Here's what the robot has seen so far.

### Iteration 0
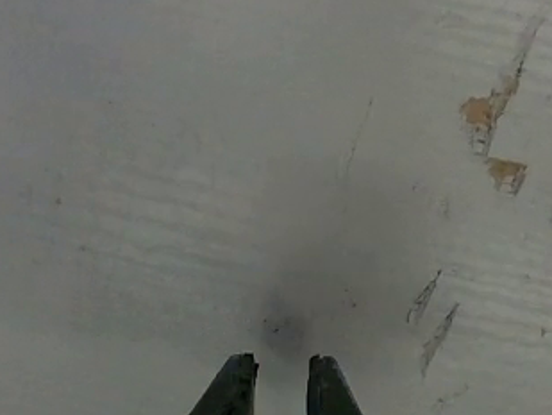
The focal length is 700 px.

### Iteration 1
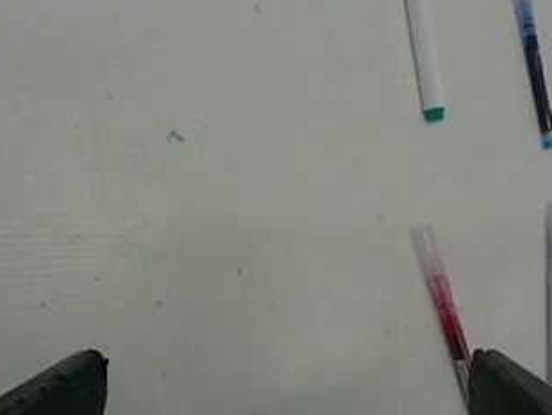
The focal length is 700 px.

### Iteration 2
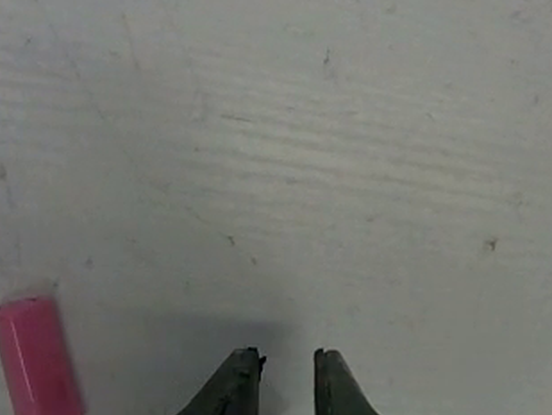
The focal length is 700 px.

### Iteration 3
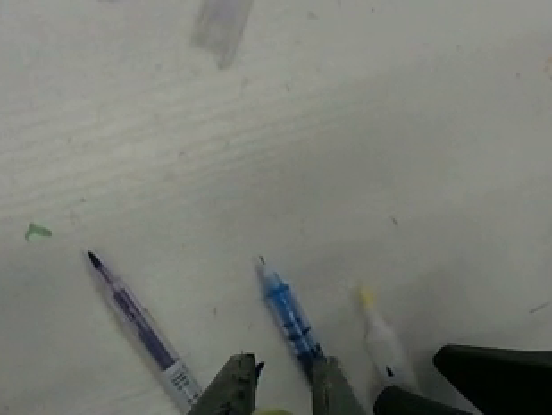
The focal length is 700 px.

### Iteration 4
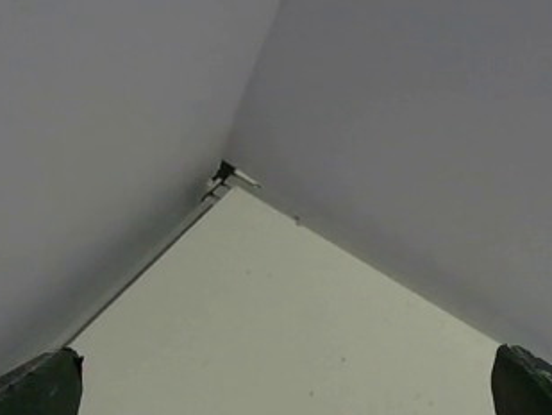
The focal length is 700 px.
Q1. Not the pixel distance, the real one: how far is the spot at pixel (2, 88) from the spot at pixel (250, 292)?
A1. Somewhere around 38.0 centimetres.

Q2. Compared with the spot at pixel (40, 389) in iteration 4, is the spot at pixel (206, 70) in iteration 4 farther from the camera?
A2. yes

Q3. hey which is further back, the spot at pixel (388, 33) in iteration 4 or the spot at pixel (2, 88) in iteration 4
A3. My answer is the spot at pixel (388, 33) in iteration 4.

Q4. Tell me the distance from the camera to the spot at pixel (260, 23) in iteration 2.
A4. Estimated at 16.0 centimetres.

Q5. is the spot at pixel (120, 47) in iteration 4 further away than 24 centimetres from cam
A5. yes

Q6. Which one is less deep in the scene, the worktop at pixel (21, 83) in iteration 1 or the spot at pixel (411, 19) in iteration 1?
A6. The closer one is the worktop at pixel (21, 83) in iteration 1.

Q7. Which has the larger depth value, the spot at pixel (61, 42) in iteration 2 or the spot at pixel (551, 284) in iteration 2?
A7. The spot at pixel (551, 284) in iteration 2 is further away.

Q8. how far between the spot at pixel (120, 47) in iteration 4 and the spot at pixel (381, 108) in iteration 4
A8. ~35.9 centimetres

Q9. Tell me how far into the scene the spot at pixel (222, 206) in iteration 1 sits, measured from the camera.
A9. Close to 33.5 centimetres.

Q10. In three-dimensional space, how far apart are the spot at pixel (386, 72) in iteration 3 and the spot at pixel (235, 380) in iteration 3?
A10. About 18.2 centimetres apart.

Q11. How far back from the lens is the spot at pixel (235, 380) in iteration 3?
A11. That's 12.2 centimetres.

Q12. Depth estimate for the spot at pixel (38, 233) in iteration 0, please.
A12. Estimated at 16.0 centimetres.

